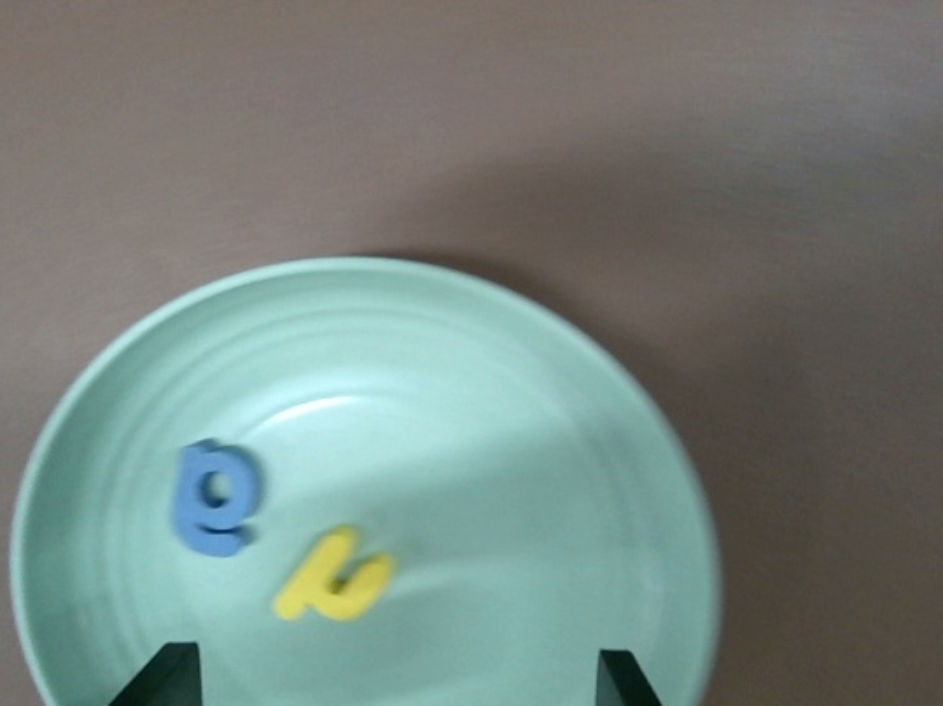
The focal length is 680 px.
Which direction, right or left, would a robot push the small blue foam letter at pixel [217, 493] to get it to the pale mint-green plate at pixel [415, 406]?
Right.
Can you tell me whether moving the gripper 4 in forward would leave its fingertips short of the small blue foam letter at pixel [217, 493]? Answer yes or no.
No.
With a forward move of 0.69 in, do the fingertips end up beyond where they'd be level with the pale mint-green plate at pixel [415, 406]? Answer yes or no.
No.
